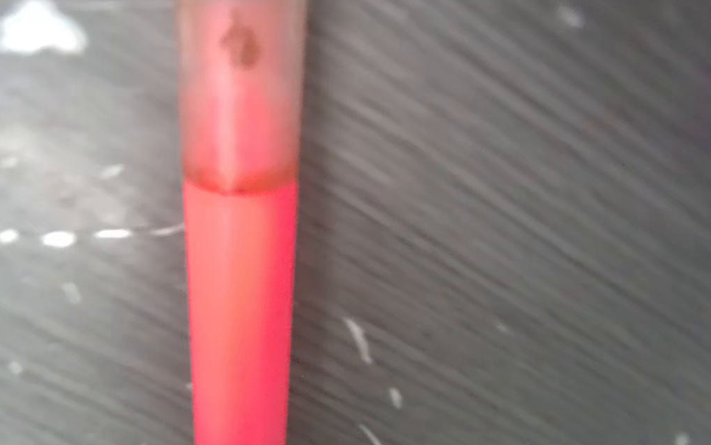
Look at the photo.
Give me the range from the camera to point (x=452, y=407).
9.0 centimetres

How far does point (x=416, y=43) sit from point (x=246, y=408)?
5.3 centimetres

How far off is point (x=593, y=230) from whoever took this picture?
8.1 centimetres

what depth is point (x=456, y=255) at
7.9 centimetres

